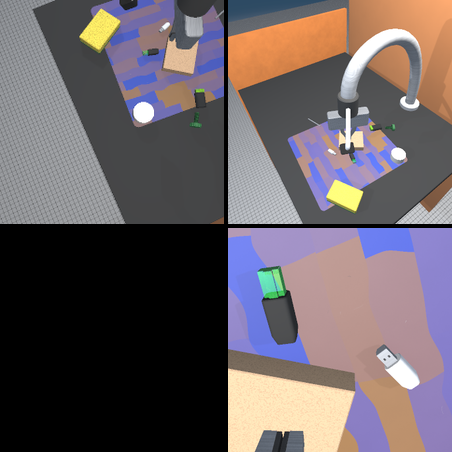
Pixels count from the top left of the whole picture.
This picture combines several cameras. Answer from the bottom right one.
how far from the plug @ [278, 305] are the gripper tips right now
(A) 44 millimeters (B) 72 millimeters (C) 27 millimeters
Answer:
B
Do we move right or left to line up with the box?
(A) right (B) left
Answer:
B
